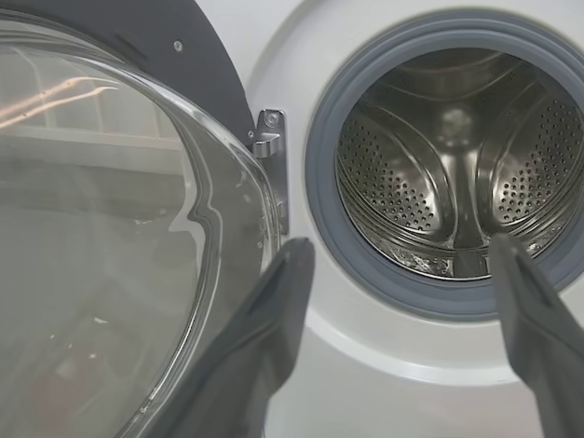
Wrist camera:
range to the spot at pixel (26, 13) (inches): 10
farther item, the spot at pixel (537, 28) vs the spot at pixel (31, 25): spot at pixel (537, 28)
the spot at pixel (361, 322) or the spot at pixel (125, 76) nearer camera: spot at pixel (125, 76)
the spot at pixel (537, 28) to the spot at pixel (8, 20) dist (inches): 15
